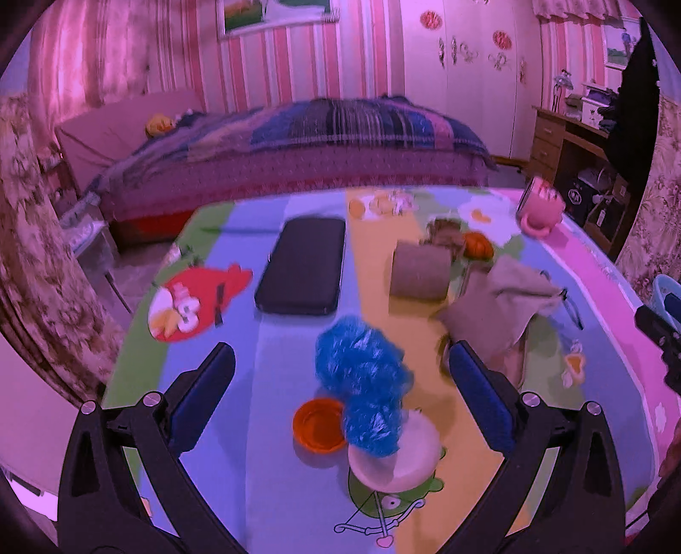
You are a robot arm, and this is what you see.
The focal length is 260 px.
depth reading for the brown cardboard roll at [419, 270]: 23.1cm.
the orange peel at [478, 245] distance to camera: 27.8cm.
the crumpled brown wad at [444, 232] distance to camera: 28.1cm.
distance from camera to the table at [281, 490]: 12.5cm.
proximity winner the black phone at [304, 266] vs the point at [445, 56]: The black phone at [304, 266].
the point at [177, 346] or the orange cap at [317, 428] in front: The orange cap at [317, 428].
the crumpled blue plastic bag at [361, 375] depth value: 14.4cm.
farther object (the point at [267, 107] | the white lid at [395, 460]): The point at [267, 107].
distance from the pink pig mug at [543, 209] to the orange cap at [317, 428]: 41.0cm.
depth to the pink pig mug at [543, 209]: 30.5cm.
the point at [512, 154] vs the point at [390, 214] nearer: The point at [390, 214].
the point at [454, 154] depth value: 95.4cm.
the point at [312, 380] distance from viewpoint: 19.2cm.
